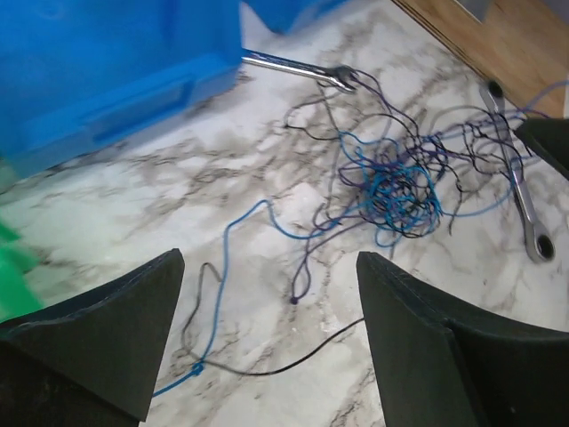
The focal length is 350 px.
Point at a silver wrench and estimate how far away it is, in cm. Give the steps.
Pixel: (540, 248)
Edge pixels: (485, 83), (544, 261)
Apparent size = √((544 − 485)² + (261 − 83)²) = 188 px
True size ≈ 22.1 cm
Depth = focal length × true size / apparent size = 350 × 22.1 / 188 = 41.1 cm
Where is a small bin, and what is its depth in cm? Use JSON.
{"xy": [93, 70], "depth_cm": 24.6}
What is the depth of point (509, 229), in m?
0.389
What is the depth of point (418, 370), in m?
0.085
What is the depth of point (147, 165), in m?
0.248
